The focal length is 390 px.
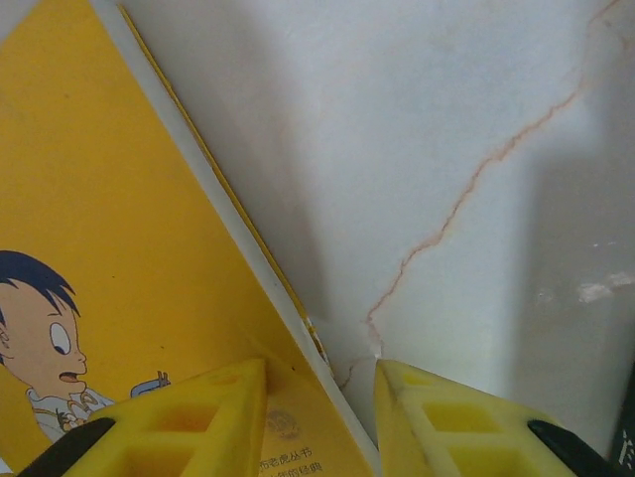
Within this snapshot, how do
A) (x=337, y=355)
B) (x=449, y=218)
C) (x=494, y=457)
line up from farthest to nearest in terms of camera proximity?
1. (x=337, y=355)
2. (x=449, y=218)
3. (x=494, y=457)

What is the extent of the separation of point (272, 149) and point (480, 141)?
42mm

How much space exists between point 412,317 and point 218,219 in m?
0.049

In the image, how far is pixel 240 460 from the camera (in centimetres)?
6.8

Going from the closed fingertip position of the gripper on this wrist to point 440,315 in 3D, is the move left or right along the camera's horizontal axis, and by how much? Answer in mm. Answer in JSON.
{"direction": "right", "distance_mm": 27}

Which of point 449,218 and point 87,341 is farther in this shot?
point 87,341

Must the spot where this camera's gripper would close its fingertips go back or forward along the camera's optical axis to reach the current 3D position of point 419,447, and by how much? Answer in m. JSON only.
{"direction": "back", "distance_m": 0.036}

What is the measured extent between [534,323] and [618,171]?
0.034 metres

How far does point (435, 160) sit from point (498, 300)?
3.4cm

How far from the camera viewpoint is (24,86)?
8.4cm

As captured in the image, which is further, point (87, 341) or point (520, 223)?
point (87, 341)

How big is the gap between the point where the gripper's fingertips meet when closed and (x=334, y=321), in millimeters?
14

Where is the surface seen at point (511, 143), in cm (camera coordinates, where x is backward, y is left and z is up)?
(-7.2, -3.7, 1.8)

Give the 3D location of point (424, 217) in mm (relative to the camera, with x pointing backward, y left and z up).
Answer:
(-82, -23, 4)

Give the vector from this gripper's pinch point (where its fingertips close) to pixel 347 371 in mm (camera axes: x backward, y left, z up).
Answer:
(-8, -7, -1)

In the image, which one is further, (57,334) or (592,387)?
(57,334)

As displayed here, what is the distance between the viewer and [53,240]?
0.098 metres

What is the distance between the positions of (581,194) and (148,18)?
94mm

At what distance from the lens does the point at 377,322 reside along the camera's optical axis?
94 millimetres

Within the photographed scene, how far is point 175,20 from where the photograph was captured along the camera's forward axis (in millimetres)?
81

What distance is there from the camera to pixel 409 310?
0.297 feet

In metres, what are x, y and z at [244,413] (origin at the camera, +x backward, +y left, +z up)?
(-0.070, 0.013, -0.032)

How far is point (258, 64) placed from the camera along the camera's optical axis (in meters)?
0.079

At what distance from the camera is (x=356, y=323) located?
9.6 cm

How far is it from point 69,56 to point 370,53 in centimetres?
6.1

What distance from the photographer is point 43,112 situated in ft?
0.279

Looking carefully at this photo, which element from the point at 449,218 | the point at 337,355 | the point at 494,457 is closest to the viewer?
the point at 494,457
